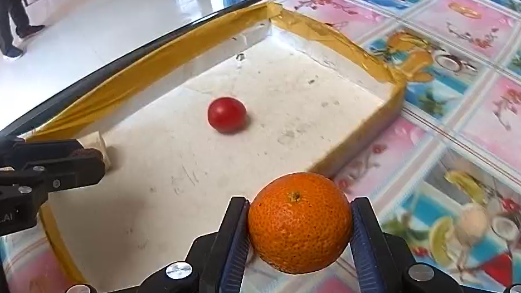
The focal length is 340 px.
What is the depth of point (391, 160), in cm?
26.8
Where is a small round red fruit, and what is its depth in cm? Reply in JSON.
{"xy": [228, 114], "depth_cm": 27.9}
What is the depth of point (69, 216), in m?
0.226
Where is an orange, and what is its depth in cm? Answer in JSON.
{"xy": [299, 217], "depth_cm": 10.2}
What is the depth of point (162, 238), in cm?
22.0
